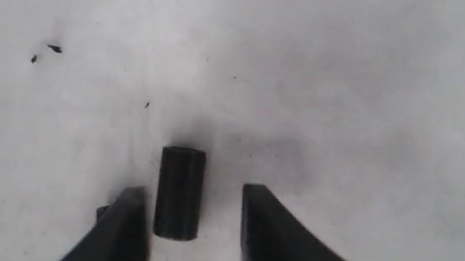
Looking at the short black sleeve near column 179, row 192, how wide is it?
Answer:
18 millimetres wide.
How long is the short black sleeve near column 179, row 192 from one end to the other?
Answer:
Probably 34 millimetres.
